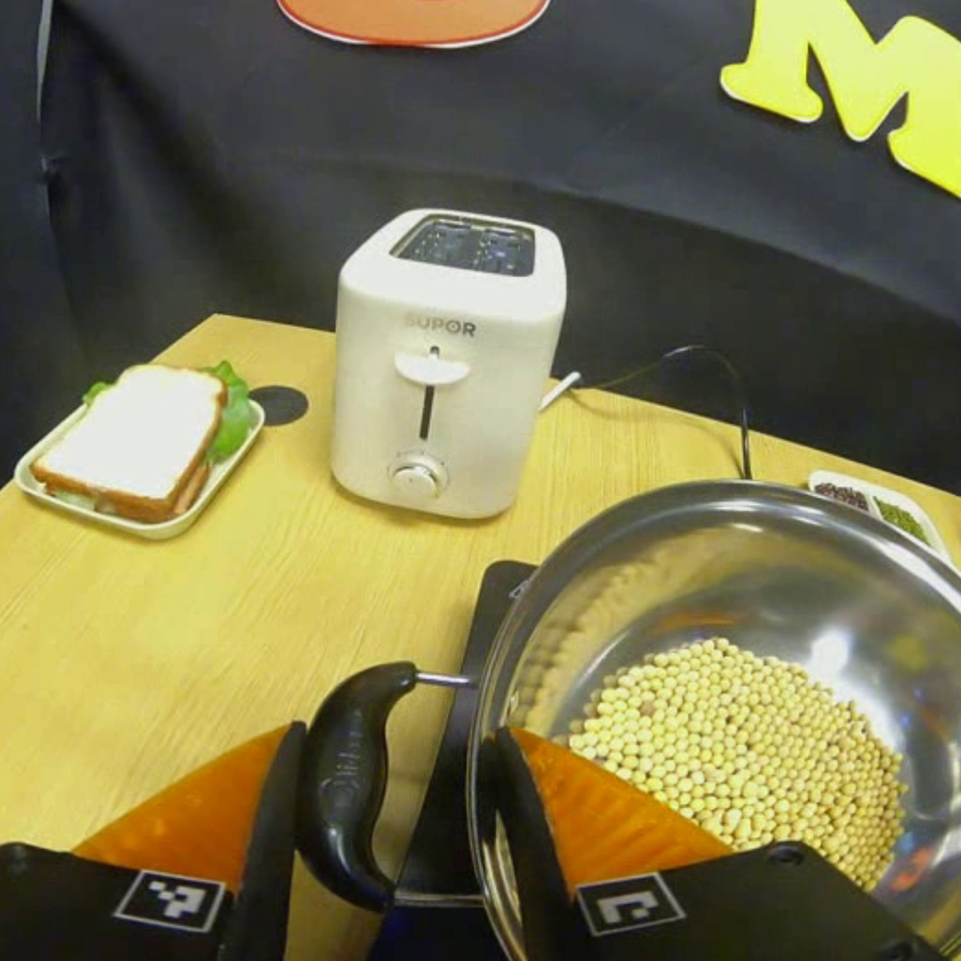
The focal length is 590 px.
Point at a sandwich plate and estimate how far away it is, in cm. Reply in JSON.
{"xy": [34, 487], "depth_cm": 29.2}
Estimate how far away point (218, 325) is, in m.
0.542
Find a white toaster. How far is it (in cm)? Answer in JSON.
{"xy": [452, 281], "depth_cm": 27.0}
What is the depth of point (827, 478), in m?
0.426
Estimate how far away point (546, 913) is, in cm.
6.5
